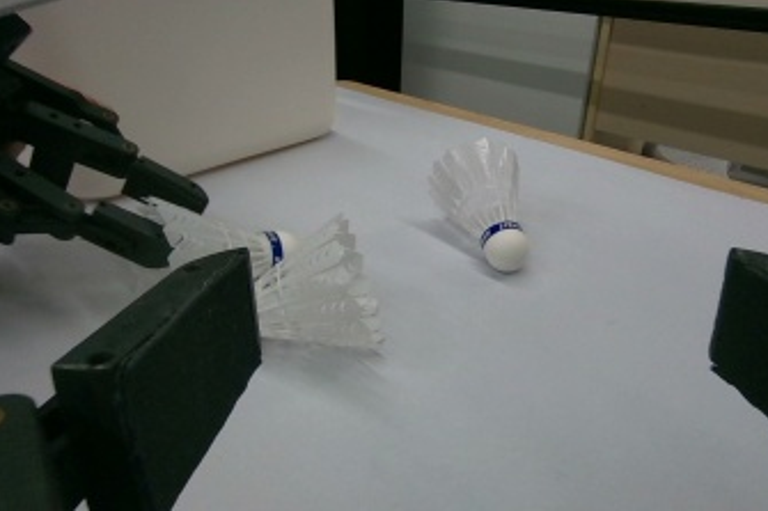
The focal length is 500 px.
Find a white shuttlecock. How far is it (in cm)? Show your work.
Location: (475, 173)
Opposite edges: (446, 212), (517, 203)
Apparent span = sqrt((517 - 446)**2 + (212 - 203)**2) = 72 px
Actual span ~ 4.4 cm
Depth = focal length * actual span / apparent span = 500 * 4.4 / 72 = 30.6 cm
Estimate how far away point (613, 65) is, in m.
1.44
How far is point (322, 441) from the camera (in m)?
0.18
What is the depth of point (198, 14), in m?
0.34
